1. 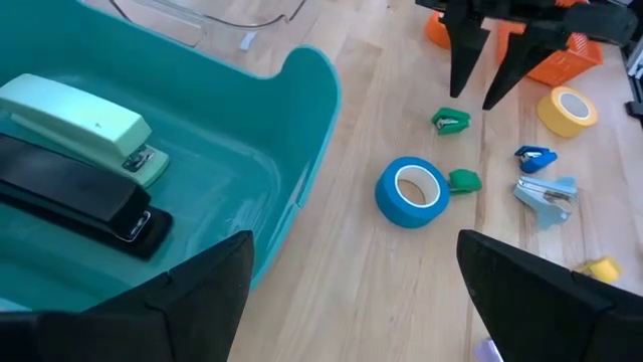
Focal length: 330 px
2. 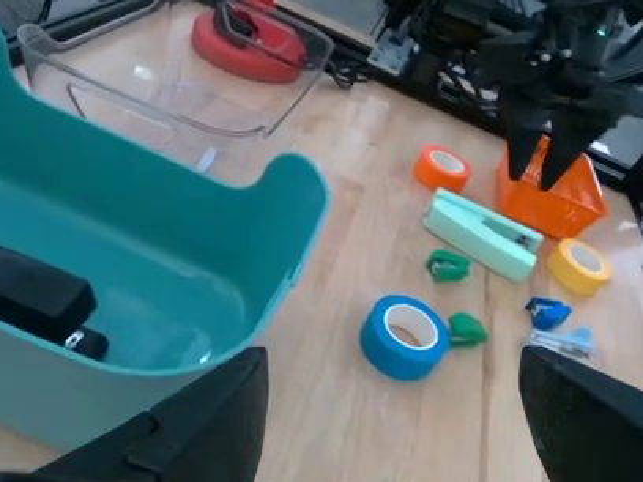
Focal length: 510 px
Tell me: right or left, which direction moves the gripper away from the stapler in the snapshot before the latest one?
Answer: Right
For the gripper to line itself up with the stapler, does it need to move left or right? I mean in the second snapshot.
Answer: Right
